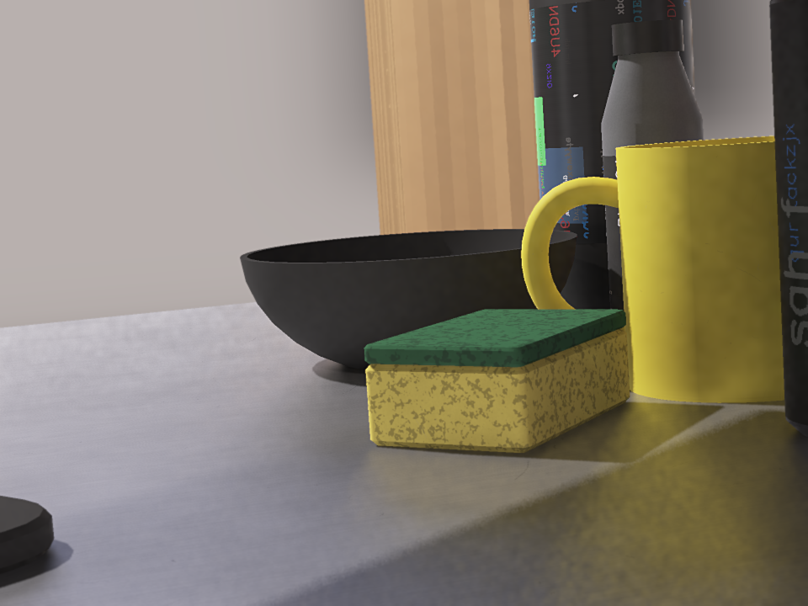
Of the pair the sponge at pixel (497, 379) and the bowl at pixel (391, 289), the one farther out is the bowl.
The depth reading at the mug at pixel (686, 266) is 537 millimeters.
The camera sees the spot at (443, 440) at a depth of 490 millimeters.
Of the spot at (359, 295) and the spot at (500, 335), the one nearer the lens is the spot at (500, 335).
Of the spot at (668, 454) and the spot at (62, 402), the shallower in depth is the spot at (668, 454).
